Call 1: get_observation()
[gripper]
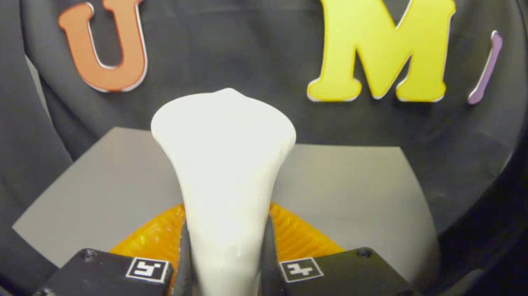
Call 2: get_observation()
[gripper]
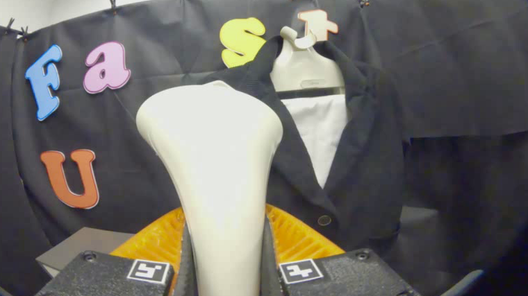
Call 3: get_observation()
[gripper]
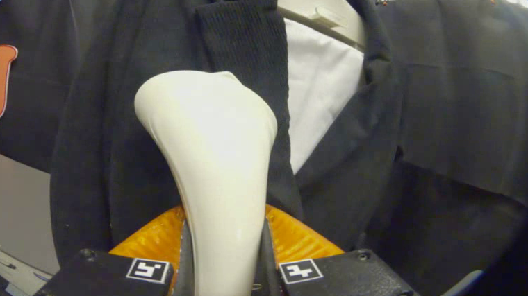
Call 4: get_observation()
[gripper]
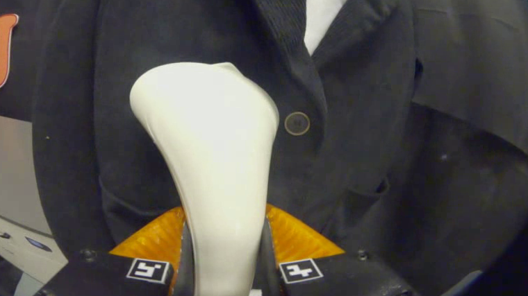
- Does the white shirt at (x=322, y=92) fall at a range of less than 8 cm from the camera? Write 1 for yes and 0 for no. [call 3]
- 0
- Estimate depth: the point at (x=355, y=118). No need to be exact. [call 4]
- 20 cm
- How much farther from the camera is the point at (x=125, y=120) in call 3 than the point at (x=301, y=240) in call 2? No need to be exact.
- 4 cm
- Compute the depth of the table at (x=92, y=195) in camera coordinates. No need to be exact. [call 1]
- 20 cm
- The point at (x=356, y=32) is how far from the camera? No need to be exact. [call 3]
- 21 cm
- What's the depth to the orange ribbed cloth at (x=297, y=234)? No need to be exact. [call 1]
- 11 cm
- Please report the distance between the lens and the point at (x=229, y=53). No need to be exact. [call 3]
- 14 cm
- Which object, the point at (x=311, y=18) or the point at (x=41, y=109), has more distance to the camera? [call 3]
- the point at (x=41, y=109)
